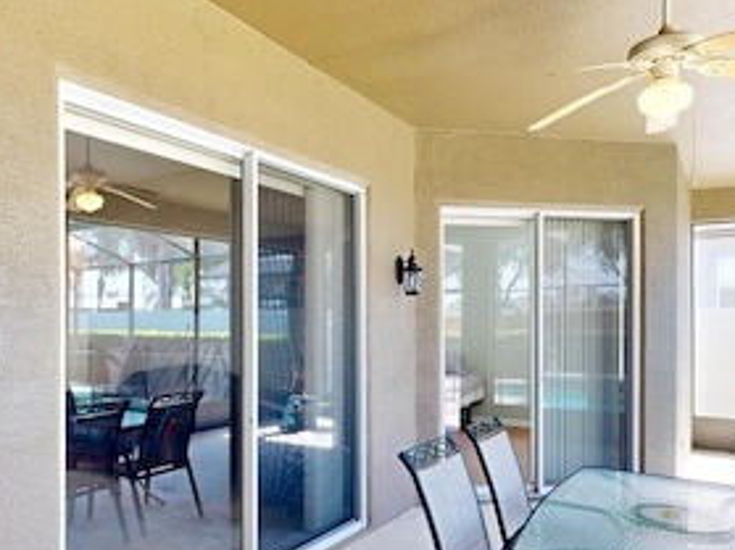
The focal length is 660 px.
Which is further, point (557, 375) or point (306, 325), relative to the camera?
point (557, 375)

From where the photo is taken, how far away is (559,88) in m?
4.14

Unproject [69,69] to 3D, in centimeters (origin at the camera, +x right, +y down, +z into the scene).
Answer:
(-105, -71, 228)

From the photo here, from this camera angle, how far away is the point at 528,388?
17.4 ft

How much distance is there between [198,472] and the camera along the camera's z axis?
3.13m

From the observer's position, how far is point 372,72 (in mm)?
3835

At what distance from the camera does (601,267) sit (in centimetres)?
543

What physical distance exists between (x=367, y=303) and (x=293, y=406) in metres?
0.90

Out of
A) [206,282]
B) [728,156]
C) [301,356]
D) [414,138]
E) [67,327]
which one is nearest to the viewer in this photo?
[67,327]

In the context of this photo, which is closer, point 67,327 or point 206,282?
point 67,327

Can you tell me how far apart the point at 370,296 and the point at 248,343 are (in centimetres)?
121

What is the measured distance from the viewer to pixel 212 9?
9.76 feet

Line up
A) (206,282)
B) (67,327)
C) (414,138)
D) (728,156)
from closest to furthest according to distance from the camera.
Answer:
(67,327) < (206,282) < (414,138) < (728,156)

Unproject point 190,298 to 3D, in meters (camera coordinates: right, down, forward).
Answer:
(-0.83, 0.11, 2.99)

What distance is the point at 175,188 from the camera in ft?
9.64

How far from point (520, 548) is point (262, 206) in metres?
2.03

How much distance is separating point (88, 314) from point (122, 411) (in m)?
0.49

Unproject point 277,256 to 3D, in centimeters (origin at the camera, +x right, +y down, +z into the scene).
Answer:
(-50, -9, 355)

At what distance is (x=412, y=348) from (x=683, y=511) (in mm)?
2234

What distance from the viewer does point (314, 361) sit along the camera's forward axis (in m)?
3.89

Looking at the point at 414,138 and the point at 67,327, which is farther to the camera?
the point at 414,138

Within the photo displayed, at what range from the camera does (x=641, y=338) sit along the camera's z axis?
5.28m

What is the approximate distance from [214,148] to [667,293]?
3.75m
